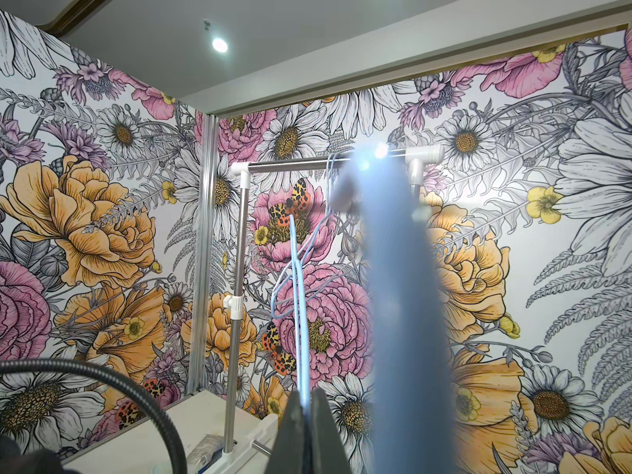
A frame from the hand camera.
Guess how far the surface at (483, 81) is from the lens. About 23.3 inches.
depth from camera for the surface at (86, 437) About 26.5 inches.
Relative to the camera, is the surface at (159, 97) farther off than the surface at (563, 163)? Yes.
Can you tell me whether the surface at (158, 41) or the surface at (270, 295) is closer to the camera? The surface at (270, 295).
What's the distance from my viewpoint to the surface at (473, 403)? About 22.5 inches.
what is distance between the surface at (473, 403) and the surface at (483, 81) About 25.3 inches.
